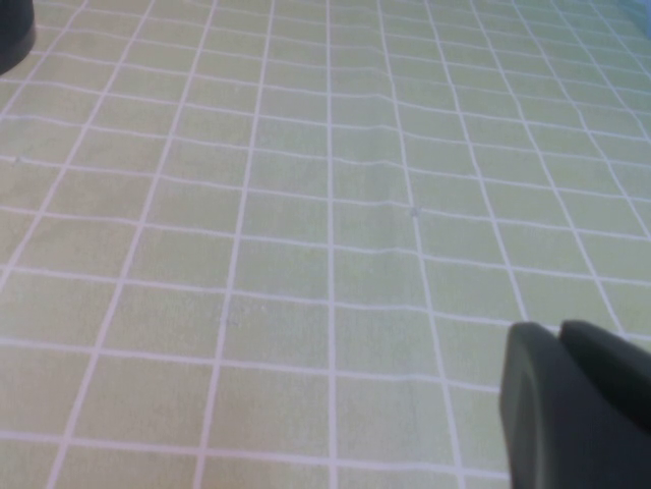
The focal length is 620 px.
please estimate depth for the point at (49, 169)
35.2 centimetres

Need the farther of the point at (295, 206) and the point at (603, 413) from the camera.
the point at (295, 206)

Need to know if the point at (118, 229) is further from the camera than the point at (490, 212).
no

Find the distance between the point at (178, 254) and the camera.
32.1 centimetres

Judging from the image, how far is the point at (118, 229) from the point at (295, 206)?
10.0 centimetres

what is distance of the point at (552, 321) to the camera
32.8 centimetres

